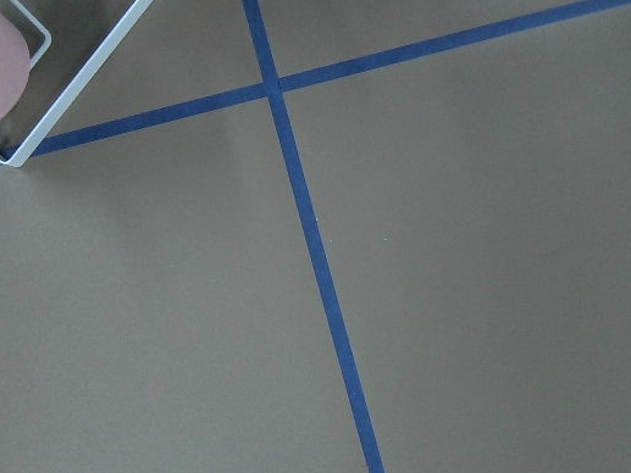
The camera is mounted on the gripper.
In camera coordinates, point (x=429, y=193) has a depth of 36.8 centimeters.
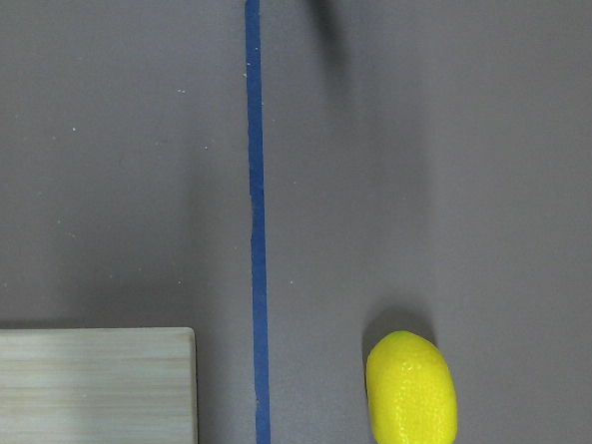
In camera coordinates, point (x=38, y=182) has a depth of 31.8 centimeters.
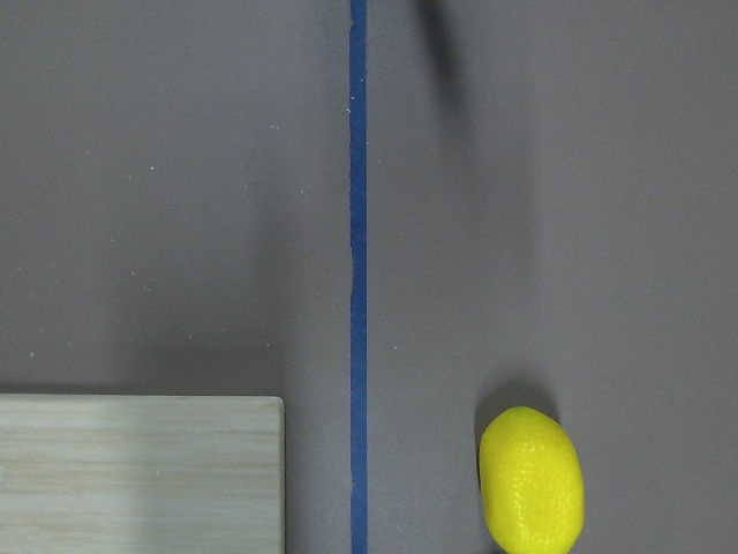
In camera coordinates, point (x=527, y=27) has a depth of 32.4 centimeters.
